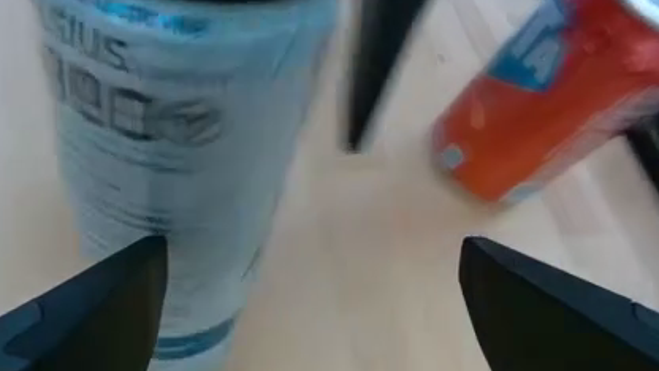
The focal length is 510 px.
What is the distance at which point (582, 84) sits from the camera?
0.718 ft

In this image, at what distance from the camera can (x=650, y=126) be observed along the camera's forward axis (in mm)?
363

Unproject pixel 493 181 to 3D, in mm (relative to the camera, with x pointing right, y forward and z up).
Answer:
(82, 273, 2)

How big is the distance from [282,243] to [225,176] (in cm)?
13.3

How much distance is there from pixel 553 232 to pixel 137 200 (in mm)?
258

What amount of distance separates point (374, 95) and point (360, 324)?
0.115 metres

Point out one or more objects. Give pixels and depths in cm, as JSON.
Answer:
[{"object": "tall silver can", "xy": [182, 114], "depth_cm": 9.0}]

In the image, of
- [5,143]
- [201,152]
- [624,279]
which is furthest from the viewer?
[624,279]

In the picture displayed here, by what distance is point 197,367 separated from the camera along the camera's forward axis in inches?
6.95

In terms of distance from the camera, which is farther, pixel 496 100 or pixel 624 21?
pixel 496 100

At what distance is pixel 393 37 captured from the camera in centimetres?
15.1

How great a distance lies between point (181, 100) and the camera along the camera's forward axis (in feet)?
0.287

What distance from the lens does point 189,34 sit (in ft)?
0.257

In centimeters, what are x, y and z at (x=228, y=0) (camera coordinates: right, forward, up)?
(-1.6, 7.7, 2.9)

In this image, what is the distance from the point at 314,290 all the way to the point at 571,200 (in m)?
0.178

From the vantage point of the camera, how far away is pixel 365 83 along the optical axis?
0.513 ft

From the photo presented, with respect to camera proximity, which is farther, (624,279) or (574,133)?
(624,279)

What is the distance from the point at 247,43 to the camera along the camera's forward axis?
0.084m
